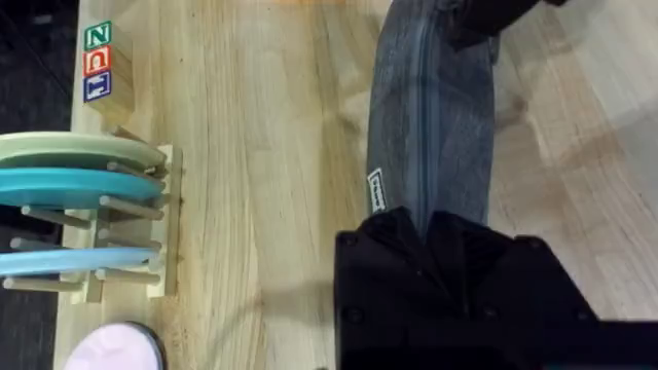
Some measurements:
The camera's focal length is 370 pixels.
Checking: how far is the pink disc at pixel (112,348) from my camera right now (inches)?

It's 11.0 in away.

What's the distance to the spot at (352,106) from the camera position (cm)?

Looks like 31.4 cm.

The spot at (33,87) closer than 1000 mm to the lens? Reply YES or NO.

NO

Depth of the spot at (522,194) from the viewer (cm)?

Depth: 26.5 cm.

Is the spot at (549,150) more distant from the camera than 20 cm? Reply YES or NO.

YES

